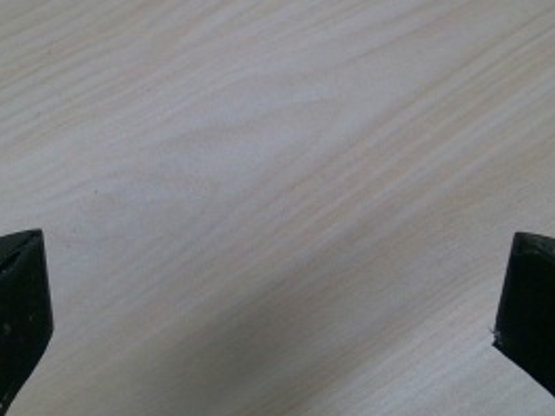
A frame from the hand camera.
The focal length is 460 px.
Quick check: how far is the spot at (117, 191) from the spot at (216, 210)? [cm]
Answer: Looks like 3.8 cm.
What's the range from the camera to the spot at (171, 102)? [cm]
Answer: I'd estimate 17.8 cm.
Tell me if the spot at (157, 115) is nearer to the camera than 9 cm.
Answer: nope
